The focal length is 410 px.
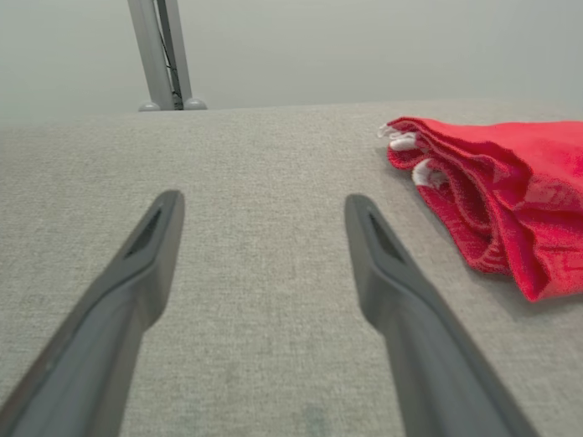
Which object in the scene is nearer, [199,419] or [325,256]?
[199,419]

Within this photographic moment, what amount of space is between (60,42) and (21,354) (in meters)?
0.579

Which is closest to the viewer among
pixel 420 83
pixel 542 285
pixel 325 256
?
pixel 542 285

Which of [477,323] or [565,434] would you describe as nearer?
[565,434]

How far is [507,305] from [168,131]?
275 mm

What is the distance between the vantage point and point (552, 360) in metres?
0.178

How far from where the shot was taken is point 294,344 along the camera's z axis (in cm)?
18.2

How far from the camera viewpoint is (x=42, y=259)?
215mm

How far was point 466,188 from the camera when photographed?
0.741 feet

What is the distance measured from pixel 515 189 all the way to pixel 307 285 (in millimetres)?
103

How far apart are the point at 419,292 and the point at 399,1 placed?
2.023 feet

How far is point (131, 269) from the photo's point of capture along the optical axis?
0.079 m

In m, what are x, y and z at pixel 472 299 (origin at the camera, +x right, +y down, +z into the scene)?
(0.084, 0.037, 0.200)

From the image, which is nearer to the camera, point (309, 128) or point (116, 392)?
point (116, 392)

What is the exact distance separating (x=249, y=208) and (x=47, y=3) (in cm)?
54.3

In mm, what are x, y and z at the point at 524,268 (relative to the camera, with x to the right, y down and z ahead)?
(102, 21, 186)

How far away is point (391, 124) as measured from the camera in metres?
0.276

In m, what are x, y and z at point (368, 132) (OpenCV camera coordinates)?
(0.062, -0.071, 0.334)

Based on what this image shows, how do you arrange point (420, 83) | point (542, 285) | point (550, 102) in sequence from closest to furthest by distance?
1. point (542, 285)
2. point (550, 102)
3. point (420, 83)

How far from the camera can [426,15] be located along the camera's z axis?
23.43 inches

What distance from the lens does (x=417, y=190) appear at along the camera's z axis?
0.263 m

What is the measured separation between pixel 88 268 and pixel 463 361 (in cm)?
19.4

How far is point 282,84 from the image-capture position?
65.8 centimetres
